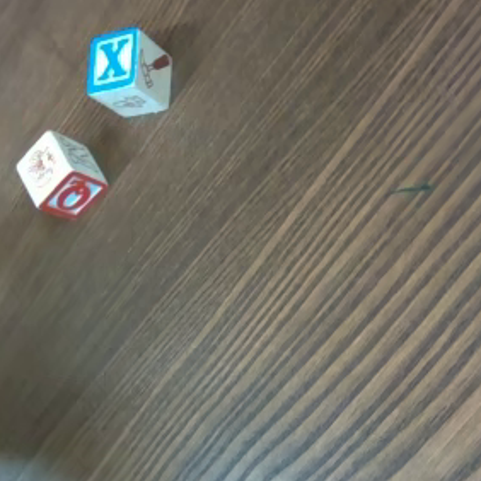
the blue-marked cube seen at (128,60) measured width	1.6 inches
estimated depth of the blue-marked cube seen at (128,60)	10.3 inches
